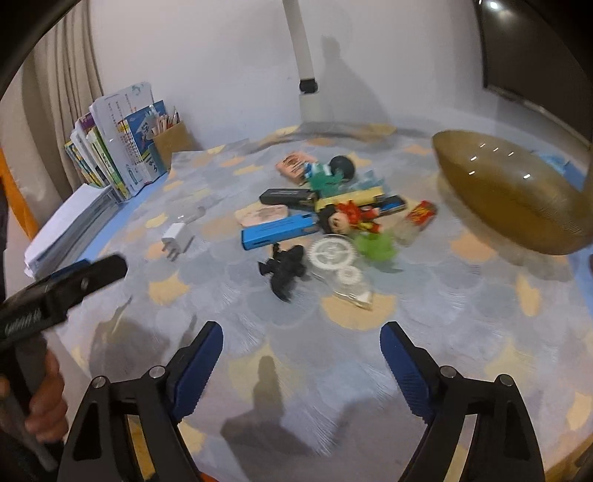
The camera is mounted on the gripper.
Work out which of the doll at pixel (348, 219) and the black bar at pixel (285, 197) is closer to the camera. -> the doll
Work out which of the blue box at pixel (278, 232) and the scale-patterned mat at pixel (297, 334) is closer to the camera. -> the scale-patterned mat
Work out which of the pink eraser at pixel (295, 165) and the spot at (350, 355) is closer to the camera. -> the spot at (350, 355)
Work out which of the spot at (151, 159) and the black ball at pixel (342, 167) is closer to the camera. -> the black ball at pixel (342, 167)
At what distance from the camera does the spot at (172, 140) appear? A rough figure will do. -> Estimated at 46cm.
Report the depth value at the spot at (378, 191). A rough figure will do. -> 23cm or so.
